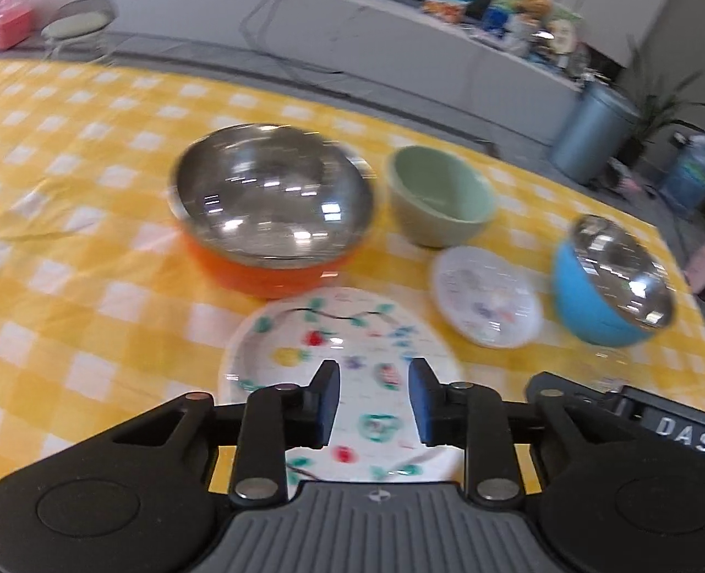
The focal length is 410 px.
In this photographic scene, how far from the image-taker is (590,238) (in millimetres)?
326

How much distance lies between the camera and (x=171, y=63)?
1.231 m

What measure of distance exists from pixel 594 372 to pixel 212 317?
311 mm

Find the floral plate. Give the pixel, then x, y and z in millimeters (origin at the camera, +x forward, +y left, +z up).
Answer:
(344, 344), at (261, 5, -37)

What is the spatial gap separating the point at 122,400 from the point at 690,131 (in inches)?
104.87

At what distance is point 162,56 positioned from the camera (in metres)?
1.251

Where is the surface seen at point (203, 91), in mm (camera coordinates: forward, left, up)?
(413, 175, 222)

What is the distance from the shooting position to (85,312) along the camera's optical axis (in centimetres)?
22.6

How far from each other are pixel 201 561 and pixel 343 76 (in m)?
1.651

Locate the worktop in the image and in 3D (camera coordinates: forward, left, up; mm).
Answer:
[74, 245], at (251, 205, 27)

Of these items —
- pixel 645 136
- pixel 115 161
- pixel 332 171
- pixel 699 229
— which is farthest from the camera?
pixel 699 229

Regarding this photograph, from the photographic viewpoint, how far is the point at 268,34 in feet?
4.447

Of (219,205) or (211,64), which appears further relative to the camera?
(211,64)

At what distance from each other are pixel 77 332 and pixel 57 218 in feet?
0.358

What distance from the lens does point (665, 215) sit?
5.410 ft

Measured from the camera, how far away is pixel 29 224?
24.8cm

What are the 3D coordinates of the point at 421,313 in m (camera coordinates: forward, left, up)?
(0.301, -0.051, -0.020)

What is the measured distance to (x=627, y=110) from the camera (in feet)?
3.959

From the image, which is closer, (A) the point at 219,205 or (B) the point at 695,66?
(A) the point at 219,205
